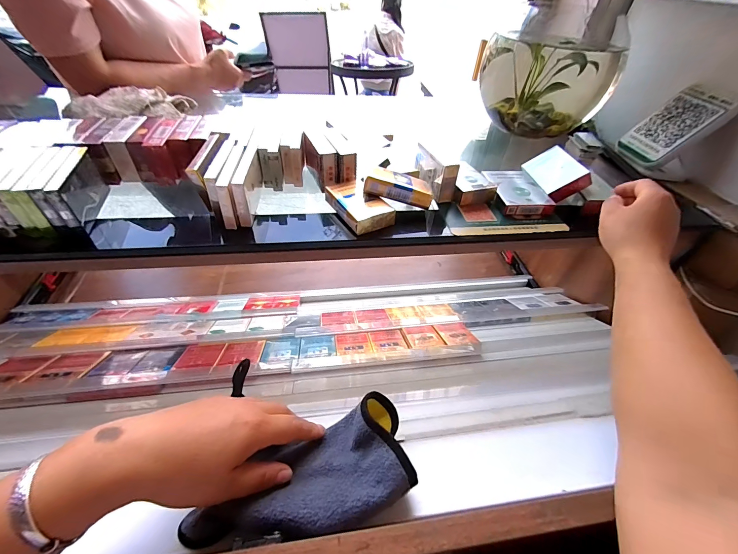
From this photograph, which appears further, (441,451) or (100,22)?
(100,22)

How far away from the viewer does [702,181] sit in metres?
0.548

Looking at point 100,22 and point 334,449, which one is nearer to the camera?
point 334,449

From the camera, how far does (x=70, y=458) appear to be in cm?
18.9

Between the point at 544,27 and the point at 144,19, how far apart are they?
2.929 feet

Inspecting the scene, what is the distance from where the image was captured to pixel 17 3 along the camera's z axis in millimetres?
527

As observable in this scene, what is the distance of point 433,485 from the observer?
0.968 feet

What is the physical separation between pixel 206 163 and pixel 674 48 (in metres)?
0.860

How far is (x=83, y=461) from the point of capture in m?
0.187

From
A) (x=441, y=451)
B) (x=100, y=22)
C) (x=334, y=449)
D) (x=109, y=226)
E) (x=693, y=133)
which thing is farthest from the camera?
(x=100, y=22)

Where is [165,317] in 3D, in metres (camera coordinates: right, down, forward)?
(-0.401, 0.080, 0.644)

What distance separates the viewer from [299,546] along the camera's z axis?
0.209 meters

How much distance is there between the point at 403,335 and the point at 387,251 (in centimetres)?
18.3

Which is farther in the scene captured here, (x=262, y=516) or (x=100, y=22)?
(x=100, y=22)

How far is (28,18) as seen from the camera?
1.773 ft

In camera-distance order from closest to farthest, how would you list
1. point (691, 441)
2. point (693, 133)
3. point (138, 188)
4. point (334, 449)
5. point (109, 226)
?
point (691, 441) < point (334, 449) < point (109, 226) < point (693, 133) < point (138, 188)

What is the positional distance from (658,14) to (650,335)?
75.1 cm

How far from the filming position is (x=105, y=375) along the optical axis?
0.450 m

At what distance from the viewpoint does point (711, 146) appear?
0.543 metres

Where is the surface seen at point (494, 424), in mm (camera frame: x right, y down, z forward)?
(139, 164, 361)

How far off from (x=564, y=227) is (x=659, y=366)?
227 millimetres

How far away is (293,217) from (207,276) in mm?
490

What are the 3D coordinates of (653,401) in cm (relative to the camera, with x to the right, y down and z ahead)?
(20.4, 8.9, 23.3)
